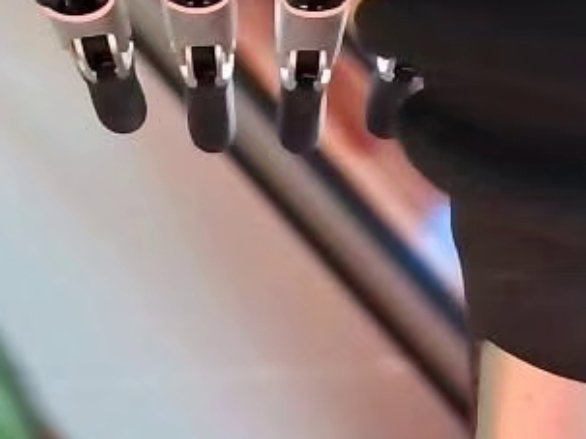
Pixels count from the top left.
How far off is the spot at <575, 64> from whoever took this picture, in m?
0.056 m
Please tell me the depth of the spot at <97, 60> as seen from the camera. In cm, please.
15.3 cm
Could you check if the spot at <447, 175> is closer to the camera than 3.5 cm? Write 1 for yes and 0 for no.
0
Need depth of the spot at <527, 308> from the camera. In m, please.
0.083 m
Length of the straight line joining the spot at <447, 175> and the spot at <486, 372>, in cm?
4.1 cm
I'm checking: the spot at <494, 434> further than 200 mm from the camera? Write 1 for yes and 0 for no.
0
